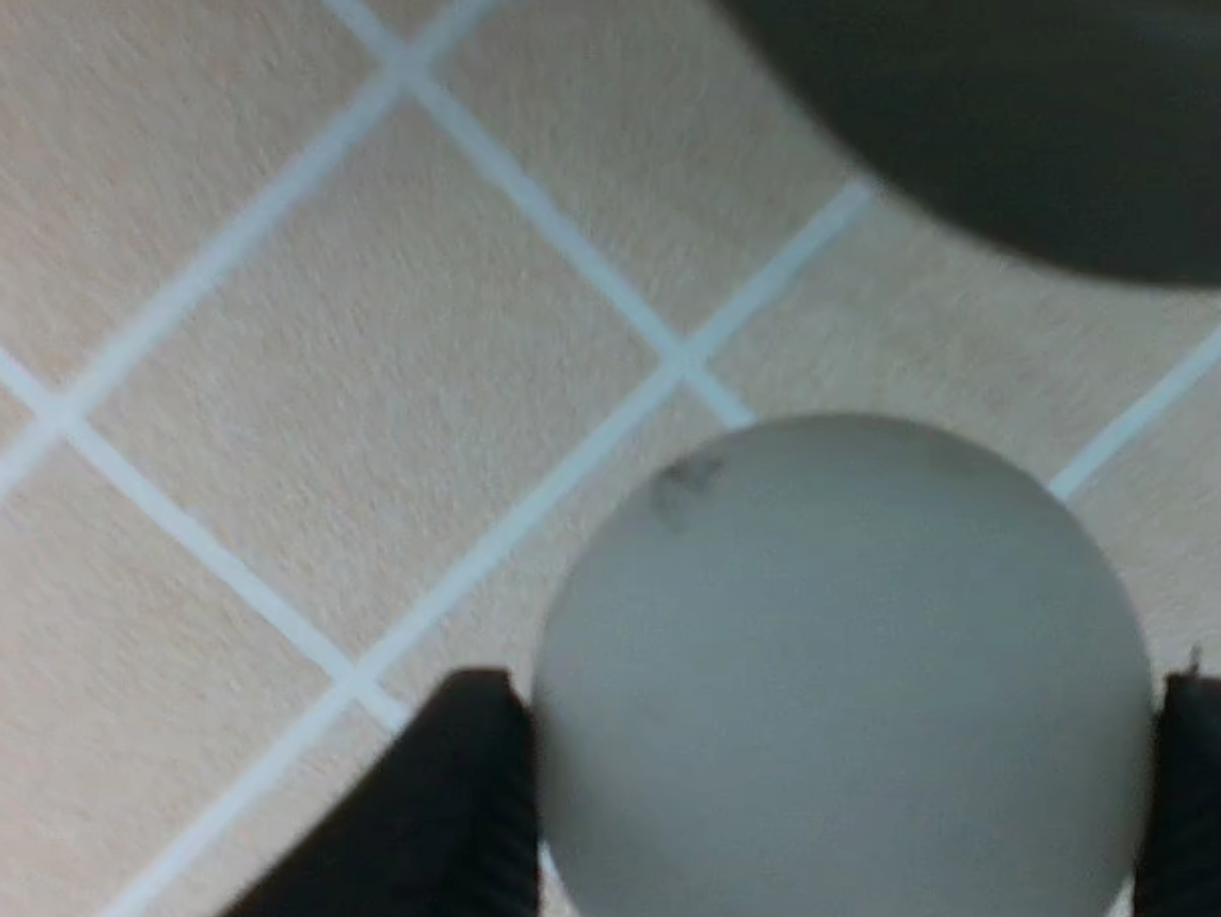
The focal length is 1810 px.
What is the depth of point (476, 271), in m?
0.173
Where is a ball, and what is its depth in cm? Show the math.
Location: (841, 692)
Edge pixels: (538, 736), (1151, 736)
Apparent size = 1151 - 538 = 613 px
Physical size ≈ 3.6 cm
Distance = focal length · physical size / apparent size = 1810 · 3.6 / 613 = 10.6 cm
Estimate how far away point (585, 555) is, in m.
0.113
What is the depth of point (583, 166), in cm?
17.1
